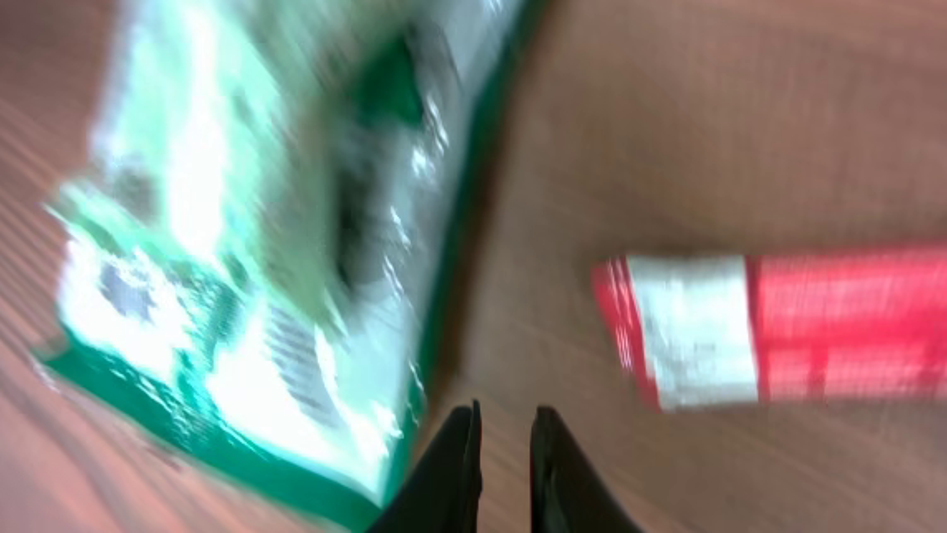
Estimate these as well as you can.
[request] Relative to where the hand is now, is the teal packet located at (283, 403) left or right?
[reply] Looks like left.
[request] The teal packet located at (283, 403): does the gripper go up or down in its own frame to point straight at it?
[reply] For pointing at the teal packet located at (283, 403), the required vertical shift in the end effector's frame is down.
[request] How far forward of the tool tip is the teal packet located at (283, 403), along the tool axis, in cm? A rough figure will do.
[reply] The teal packet located at (283, 403) is 5 centimetres ahead.
